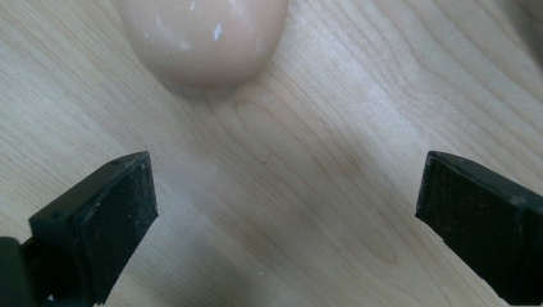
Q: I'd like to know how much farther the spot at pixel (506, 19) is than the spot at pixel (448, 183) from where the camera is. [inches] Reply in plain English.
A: Relative to the camera, the spot at pixel (506, 19) is deeper than the spot at pixel (448, 183) by 1.2 inches.
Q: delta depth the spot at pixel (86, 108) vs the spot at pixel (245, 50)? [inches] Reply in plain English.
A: The spot at pixel (86, 108) sits deeper in the scene than the spot at pixel (245, 50), by 1.0 inches.
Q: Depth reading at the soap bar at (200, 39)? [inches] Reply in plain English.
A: The soap bar at (200, 39) has a depth from the camera of 3.3 inches.
